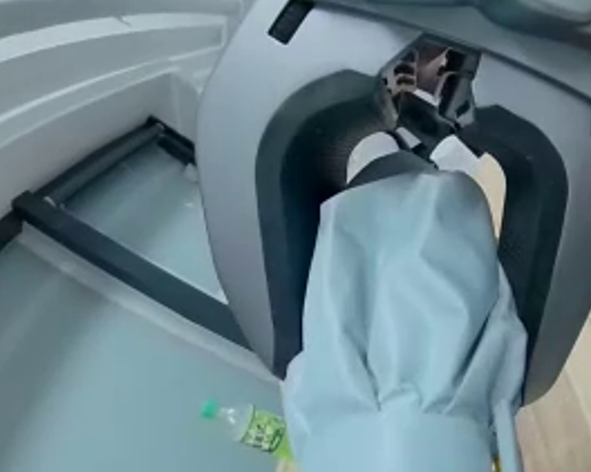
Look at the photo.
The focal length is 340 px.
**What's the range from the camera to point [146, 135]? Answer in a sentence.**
Seen from the camera, point [146, 135] lies at a depth of 174.6 centimeters.

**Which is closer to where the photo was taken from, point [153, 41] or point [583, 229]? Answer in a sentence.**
Of point [583, 229] and point [153, 41], the one nearer the lens is point [583, 229].

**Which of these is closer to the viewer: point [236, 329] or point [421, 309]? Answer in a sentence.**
Of point [236, 329] and point [421, 309], the one in front from the camera's view is point [421, 309].

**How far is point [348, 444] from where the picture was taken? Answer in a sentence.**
Measured from the camera, point [348, 444] is 7.7 centimeters away.

